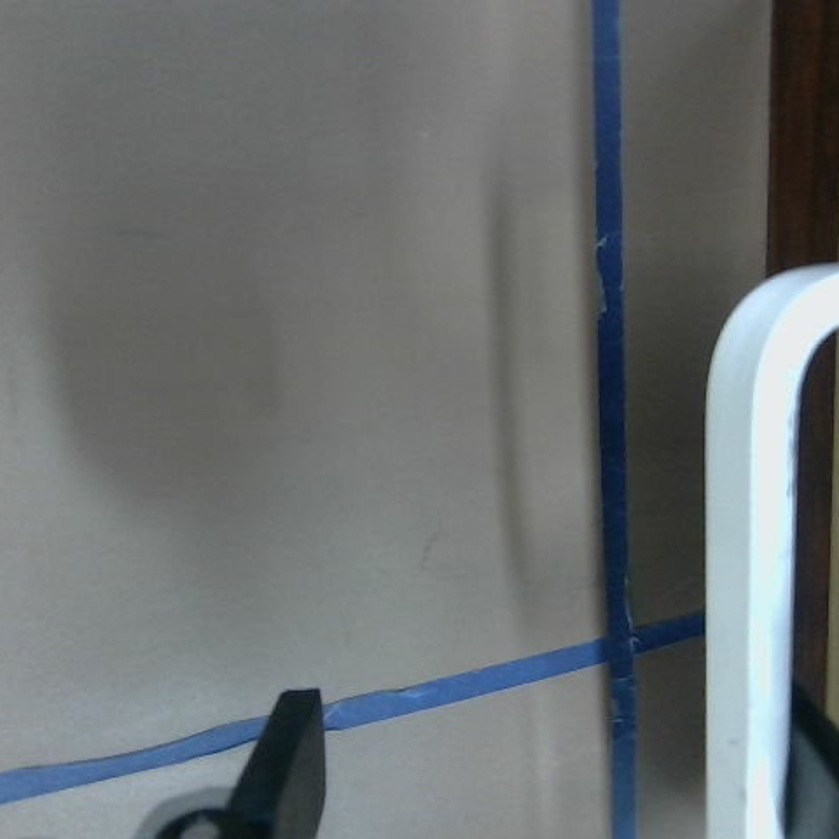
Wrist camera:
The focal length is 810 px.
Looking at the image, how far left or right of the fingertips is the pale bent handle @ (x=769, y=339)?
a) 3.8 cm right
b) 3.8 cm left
a
